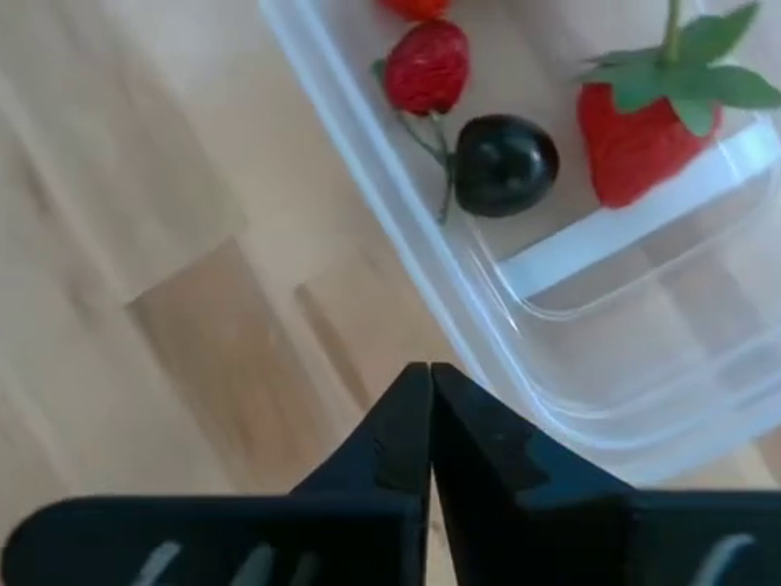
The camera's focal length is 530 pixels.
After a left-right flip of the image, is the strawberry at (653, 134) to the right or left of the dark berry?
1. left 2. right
1.

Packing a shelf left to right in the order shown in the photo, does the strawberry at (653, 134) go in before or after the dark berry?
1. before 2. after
2.

